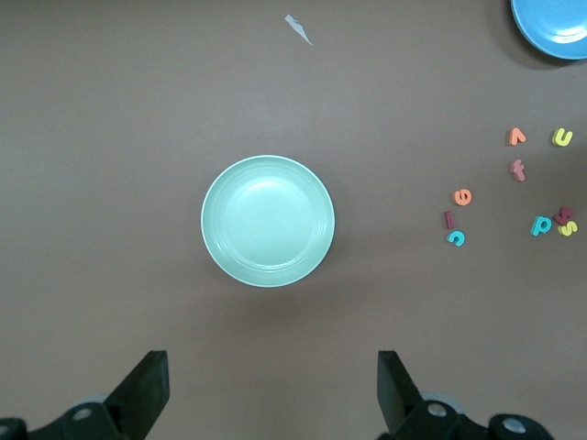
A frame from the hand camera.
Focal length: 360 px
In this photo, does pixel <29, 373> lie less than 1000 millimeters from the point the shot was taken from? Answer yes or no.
yes
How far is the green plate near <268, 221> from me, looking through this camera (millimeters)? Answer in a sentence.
It's roughly 549 millimeters from the lens.
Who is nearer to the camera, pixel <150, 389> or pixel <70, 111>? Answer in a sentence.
That would be pixel <150, 389>.
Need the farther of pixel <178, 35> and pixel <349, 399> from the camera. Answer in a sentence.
Pixel <349, 399> is deeper.
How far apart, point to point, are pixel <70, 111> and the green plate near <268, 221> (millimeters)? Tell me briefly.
Roughly 336 millimeters in a straight line.
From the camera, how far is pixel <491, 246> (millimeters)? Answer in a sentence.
It's about 569 millimeters away.
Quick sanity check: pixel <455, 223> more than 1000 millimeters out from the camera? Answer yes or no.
no
